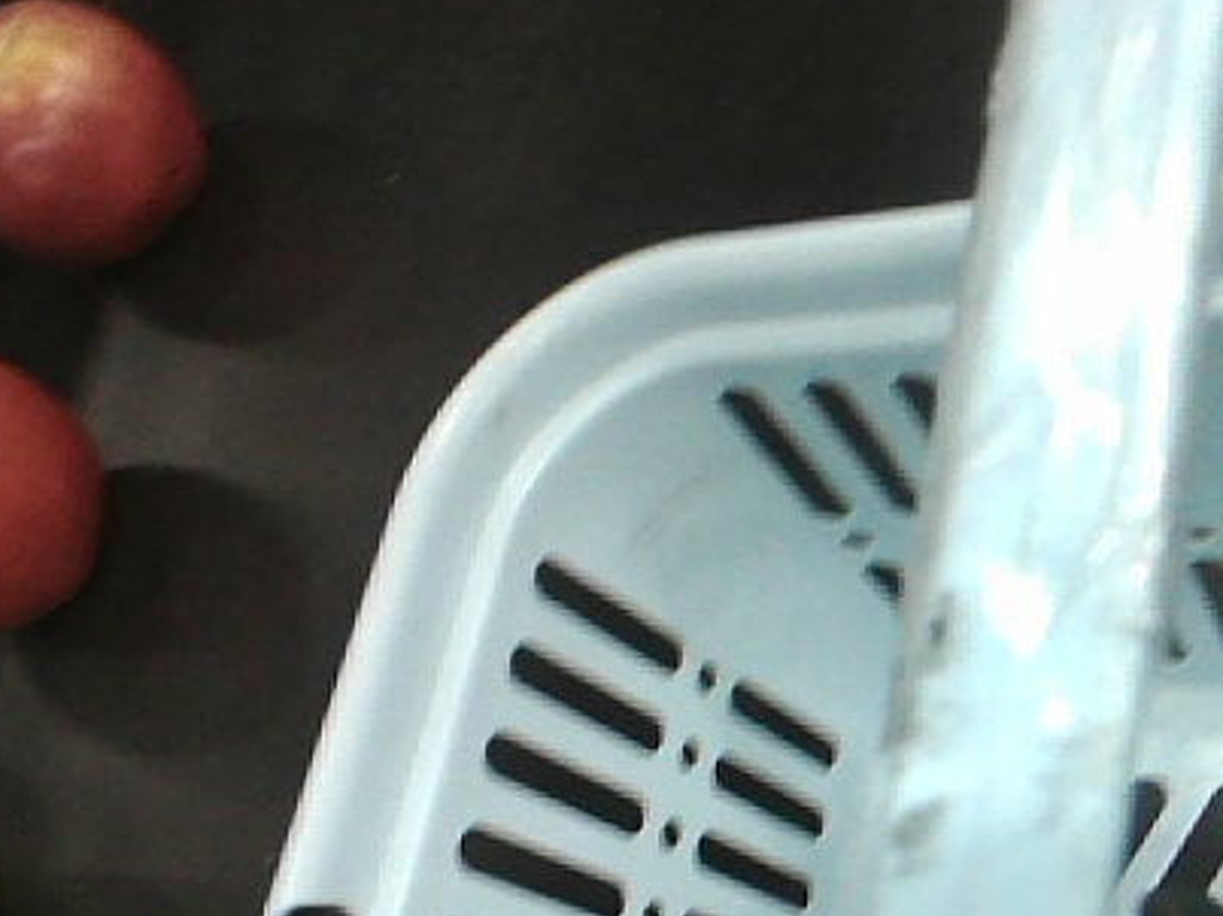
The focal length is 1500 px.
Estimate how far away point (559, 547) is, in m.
0.252
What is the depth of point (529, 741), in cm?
25.0
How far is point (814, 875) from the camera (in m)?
0.317
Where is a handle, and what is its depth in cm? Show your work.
Location: (1024, 571)
Opposite edges: (899, 670), (1135, 712)
Size in the image = √((1135 − 899)² + (712 − 670)²) = 240 px
Real size ≈ 1.5 cm
Distance = focal length × real size ÷ size in the image = 1500 × 1.5 ÷ 240 = 9.4 cm
